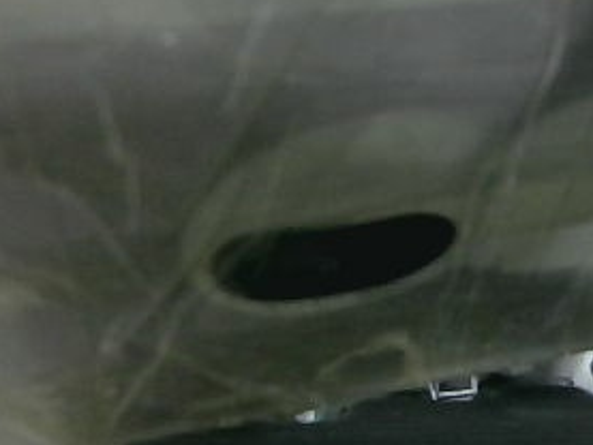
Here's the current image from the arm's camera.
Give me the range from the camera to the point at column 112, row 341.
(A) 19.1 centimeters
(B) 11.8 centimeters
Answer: (B) 11.8 centimeters
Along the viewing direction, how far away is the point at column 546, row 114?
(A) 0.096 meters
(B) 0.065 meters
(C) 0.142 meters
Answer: (A) 0.096 meters
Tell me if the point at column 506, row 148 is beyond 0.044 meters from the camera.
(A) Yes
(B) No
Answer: (A) Yes
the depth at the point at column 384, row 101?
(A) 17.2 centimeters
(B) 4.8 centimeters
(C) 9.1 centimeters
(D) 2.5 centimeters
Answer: (C) 9.1 centimeters
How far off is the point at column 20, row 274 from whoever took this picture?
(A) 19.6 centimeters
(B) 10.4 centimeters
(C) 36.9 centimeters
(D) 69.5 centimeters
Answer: (B) 10.4 centimeters
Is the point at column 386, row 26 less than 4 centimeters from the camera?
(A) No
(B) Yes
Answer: (A) No
